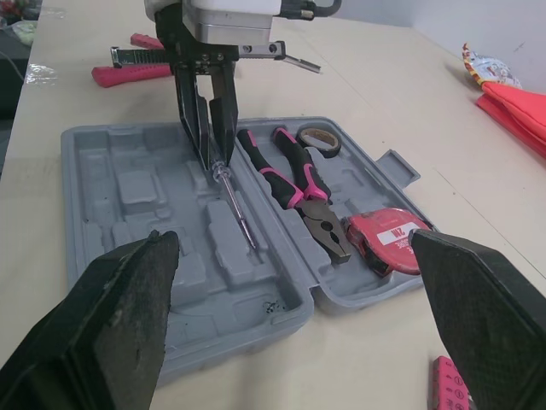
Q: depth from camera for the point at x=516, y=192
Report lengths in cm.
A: It's roughly 36.1 centimeters from the lens.
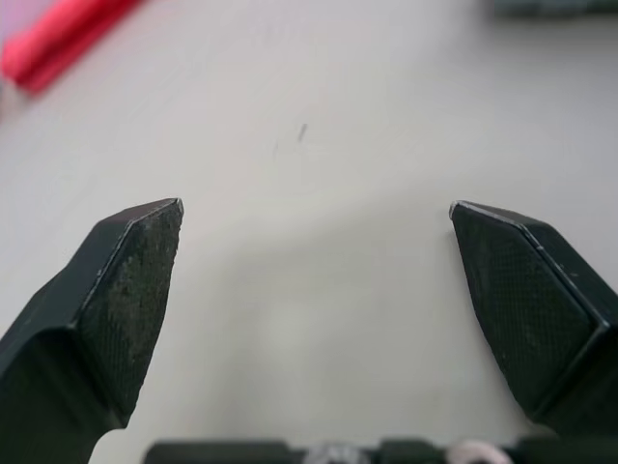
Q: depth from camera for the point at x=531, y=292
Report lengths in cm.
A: It's roughly 6.7 centimeters from the lens.
